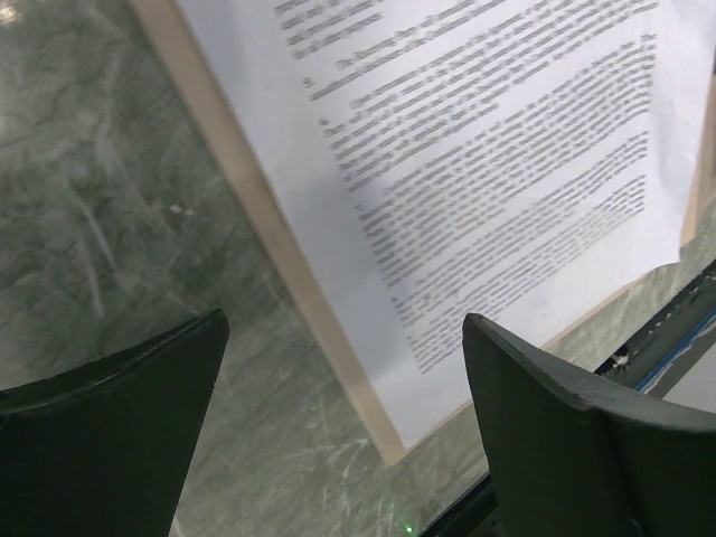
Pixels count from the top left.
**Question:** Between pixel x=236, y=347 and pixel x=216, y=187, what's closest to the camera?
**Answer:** pixel x=216, y=187

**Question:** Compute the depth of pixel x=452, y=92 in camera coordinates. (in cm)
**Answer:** 16.7

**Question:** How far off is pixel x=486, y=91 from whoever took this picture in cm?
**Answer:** 17.5

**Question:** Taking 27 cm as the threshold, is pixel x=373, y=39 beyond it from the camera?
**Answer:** No

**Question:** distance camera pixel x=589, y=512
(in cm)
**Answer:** 7.0

